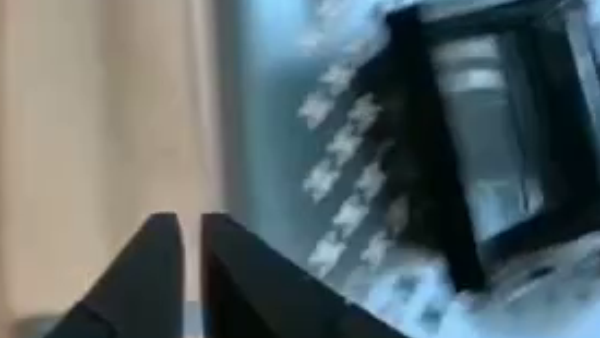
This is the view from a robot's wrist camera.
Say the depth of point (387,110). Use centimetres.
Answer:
18 cm
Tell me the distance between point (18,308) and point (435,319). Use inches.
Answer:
6 in
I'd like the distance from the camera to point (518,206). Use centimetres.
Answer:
20 cm
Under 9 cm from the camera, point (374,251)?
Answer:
no
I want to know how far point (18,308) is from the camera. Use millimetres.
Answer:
260 mm
